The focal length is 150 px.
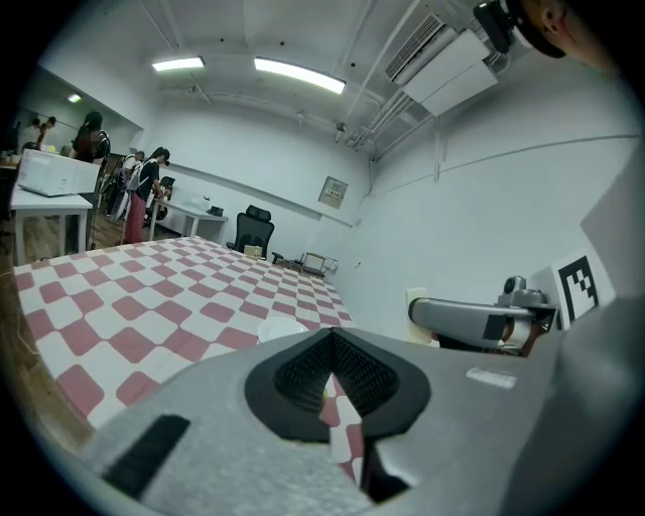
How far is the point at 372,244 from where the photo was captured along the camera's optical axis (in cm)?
219.4

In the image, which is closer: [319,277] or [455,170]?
[455,170]

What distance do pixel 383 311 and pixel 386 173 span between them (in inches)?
91.04

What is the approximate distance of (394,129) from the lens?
2017mm

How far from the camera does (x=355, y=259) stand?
2.522 metres

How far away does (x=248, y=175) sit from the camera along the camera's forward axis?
2535mm

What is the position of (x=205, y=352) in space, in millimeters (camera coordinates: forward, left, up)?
(220, 235, -188)

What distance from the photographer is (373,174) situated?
2.928 meters

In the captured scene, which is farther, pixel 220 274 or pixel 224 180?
pixel 224 180

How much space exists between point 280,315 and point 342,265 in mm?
2511

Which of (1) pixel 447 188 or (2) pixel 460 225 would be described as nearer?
(2) pixel 460 225

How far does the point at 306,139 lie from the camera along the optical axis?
2576 millimetres

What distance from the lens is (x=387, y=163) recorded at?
2.504 metres

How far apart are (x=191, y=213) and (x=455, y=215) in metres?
3.118

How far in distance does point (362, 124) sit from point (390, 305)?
294.5 centimetres

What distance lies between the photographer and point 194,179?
2380 mm

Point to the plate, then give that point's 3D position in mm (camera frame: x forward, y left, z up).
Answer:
(278, 328), at (391, 133, -202)

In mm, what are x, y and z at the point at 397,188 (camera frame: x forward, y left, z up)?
(1989, -1031, 972)
